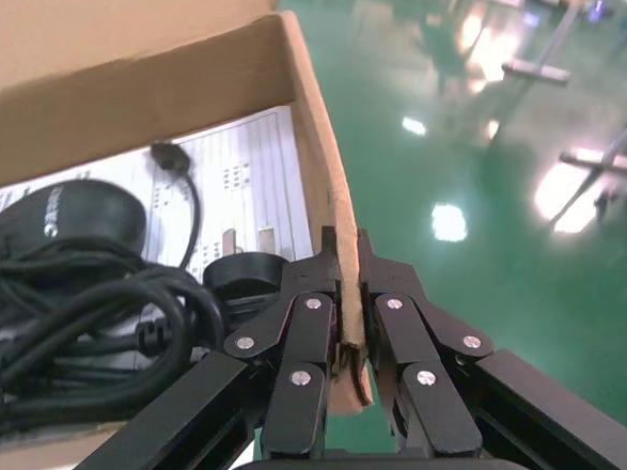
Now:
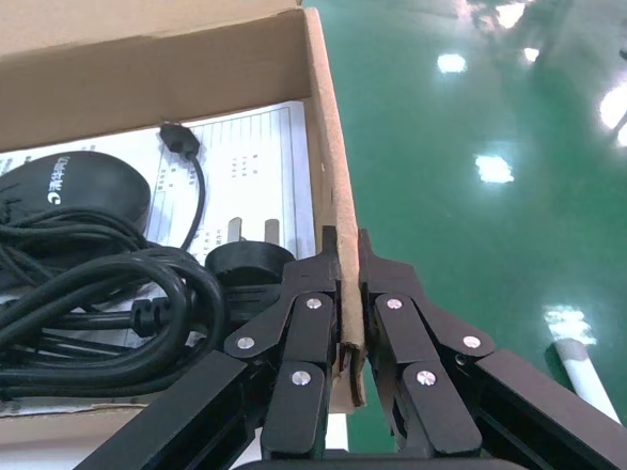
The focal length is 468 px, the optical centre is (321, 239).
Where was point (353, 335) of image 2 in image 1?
moved
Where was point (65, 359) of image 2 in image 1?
moved
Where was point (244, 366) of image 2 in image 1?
on the gripper
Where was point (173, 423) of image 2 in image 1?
on the gripper
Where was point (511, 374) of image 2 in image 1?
on the gripper
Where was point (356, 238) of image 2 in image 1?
on the gripper
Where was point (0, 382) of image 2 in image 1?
moved
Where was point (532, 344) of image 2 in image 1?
hidden
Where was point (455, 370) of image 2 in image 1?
on the gripper
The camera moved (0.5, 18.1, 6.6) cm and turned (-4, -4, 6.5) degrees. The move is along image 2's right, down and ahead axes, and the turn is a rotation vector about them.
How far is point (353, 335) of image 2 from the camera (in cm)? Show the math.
In image 1: it moved, so can't triangulate
Depth by eye ≈ 12.5 cm
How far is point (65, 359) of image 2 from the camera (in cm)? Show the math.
In image 1: it moved, so can't triangulate
Depth by eye ≈ 18.2 cm
